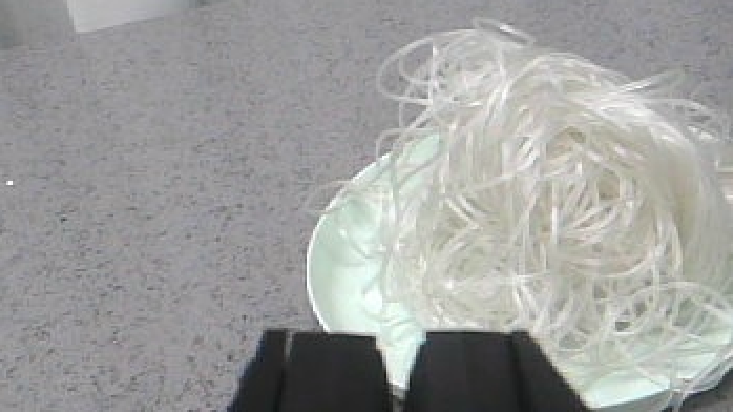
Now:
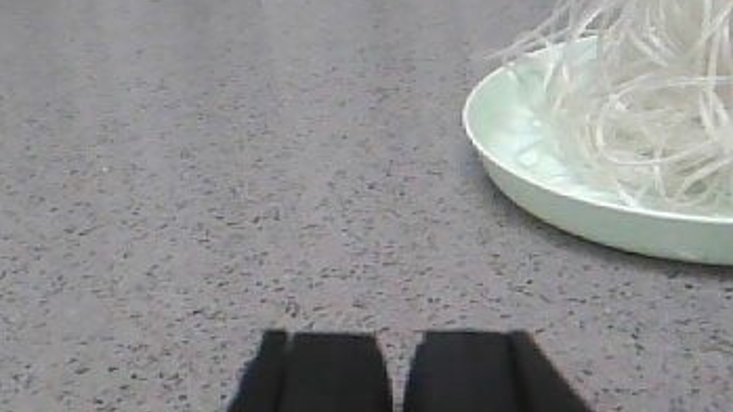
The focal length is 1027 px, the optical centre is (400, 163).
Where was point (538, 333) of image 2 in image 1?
out of view
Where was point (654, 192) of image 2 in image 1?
hidden
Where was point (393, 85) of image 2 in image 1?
[236, 199]
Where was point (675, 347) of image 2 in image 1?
out of view
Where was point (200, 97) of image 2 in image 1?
[46, 241]
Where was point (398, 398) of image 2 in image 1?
out of view
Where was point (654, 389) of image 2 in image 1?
out of view
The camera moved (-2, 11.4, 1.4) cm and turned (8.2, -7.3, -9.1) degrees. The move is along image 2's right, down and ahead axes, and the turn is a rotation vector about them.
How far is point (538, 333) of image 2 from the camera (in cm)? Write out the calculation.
In image 1: out of view, so can't triangulate
Depth by eye ≈ 27.7 cm
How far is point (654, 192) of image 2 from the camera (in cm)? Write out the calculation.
In image 1: hidden, so can't triangulate
Depth by eye ≈ 31.6 cm
